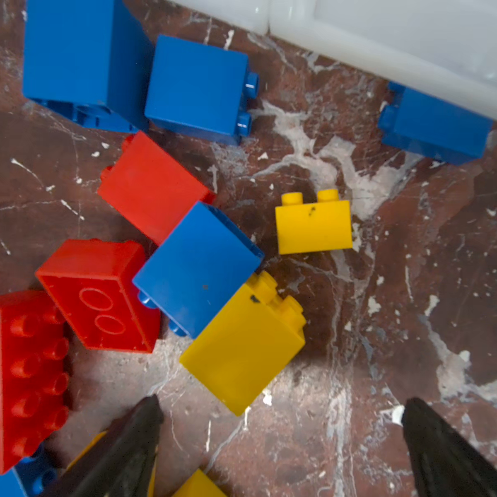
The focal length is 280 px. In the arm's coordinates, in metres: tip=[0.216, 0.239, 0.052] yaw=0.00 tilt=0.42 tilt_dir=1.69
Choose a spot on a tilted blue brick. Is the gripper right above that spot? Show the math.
Tilted blue brick: at (198, 267)
Spot straight below the gripper: (277, 388)
Gap right in the picture ≈ -0.029 m
Gap up in the picture ≈ 0.044 m
Picture right, in the arm's axes = (cos(yaw), sin(yaw)) = (cos(0.00), sin(0.00)) = (1.000, 0.000)
Picture up, in the arm's axes = (-sin(yaw), cos(yaw)) = (0.000, 1.000)
Move = gap right * picture right + gap up * picture up = -0.029 * (1.000, 0.000) + 0.044 * (0.000, 1.000) = (-0.029, 0.044) m
Target = tip + move = (0.216, 0.239) + (-0.029, 0.044) = (0.187, 0.283) m
Distance to move = sqrt((-0.029)^2 + 0.044^2) = 0.053 m
Lined up (within 0.02 m)? 0.053 >= 0.02, so no
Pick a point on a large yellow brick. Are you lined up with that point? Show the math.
Large yellow brick: at (243, 344)
Spot straight below the gripper: (277, 388)
Gap right in the picture ≈ -0.012 m
Gap up in the picture ≈ 0.016 m
Picture right, in the arm's axes = (cos(yaw), sin(yaw)) = (cos(0.00), sin(0.00)) = (1.000, 0.000)
Picture up, in the arm's axes = (-sin(yaw), cos(yaw)) = (0.000, 1.000)
Move = gap right * picture right + gap up * picture up = -0.012 * (1.000, 0.000) + 0.016 * (0.000, 1.000) = (-0.012, 0.016) m
Target = tip + move = (0.216, 0.239) + (-0.012, 0.016) = (0.204, 0.255) m
Distance to move = sqrt((-0.012)^2 + 0.016^2) = 0.02000 m
Lined up (within 0.02 m)? 0.02000 >= 0.02, so no
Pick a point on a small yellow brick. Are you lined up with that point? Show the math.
Small yellow brick: at (313, 226)
Spot straight below the gripper: (277, 388)
Gap right in the picture ≈ 0.015 m
Gap up in the picture ≈ 0.058 m
Picture right, in the arm's axes = (cos(yaw), sin(yaw)) = (cos(0.00), sin(0.00)) = (1.000, 0.000)
Picture up, in the arm's axes = (-sin(yaw), cos(yaw)) = (0.000, 1.000)
Move = gap right * picture right + gap up * picture up = 0.015 * (1.000, 0.000) + 0.058 * (0.000, 1.000) = (0.015, 0.058) m
Target = tip + move = (0.216, 0.239) + (0.015, 0.058) = (0.231, 0.297) m
Distance to move = sqrt(0.015^2 + 0.058^2) = 0.060 m
Lined up (within 0.02 m)? 0.060 >= 0.02, so no
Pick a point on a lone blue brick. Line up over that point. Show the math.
Lone blue brick: at (435, 125)
Spot straight below the gripper: (277, 388)
Gap right in the picture ≈ 0.065 m
Gap up in the picture ≈ 0.097 m
Picture right, in the arm's axes = (cos(yaw), sin(yaw)) = (cos(0.00), sin(0.00)) = (1.000, 0.000)
Picture up, in the arm's axes = (-sin(yaw), cos(yaw)) = (0.000, 1.000)
Move = gap right * picture right + gap up * picture up = 0.065 * (1.000, 0.000) + 0.097 * (0.000, 1.000) = (0.065, 0.097) m
Target = tip + move = (0.216, 0.239) + (0.065, 0.097) = (0.281, 0.336) m
Distance to move = sqrt(0.065^2 + 0.097^2) = 0.117 m
Lined up to begin with (within 0.02 m)? 0.117 >= 0.02, so no
